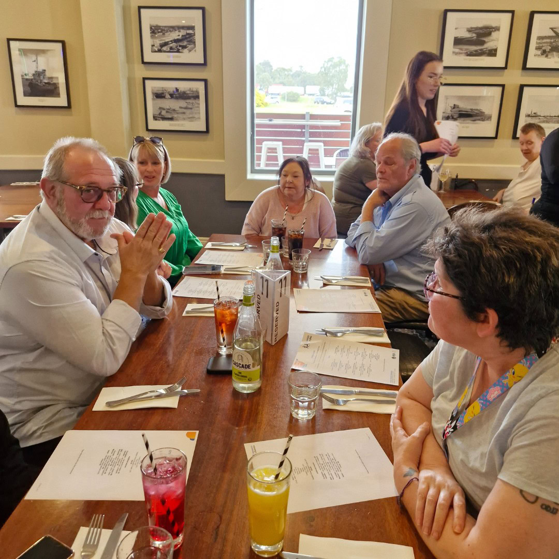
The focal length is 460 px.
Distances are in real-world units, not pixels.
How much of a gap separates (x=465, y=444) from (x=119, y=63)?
4.23 m

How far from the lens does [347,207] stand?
3688mm

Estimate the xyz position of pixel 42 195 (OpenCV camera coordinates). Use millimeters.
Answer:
(-755, -266, 1464)

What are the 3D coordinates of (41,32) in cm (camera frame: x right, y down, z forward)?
(-215, -223, 414)

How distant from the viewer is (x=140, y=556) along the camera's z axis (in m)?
0.68

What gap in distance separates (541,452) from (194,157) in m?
4.17

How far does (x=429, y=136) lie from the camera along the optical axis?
3.03m

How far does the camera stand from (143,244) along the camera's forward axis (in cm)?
149

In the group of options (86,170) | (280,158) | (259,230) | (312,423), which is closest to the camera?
(312,423)

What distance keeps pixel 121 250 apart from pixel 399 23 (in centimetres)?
368

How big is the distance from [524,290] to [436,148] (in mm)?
2337

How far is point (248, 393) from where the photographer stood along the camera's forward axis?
1.18 meters

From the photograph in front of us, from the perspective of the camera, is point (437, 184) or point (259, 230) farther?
point (437, 184)

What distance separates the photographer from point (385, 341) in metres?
1.49

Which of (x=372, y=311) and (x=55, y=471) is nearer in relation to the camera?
(x=55, y=471)

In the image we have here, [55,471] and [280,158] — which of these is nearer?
[55,471]

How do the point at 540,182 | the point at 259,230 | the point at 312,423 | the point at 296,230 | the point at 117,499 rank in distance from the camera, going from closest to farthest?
1. the point at 117,499
2. the point at 312,423
3. the point at 296,230
4. the point at 259,230
5. the point at 540,182

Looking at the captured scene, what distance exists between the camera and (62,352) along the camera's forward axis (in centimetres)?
127

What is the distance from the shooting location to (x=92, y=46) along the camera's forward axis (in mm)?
4000

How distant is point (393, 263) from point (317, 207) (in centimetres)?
75

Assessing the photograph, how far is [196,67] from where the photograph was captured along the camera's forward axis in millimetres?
4184

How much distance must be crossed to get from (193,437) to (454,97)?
4.18 meters

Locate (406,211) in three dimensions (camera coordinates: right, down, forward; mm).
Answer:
(625, -334, 2268)
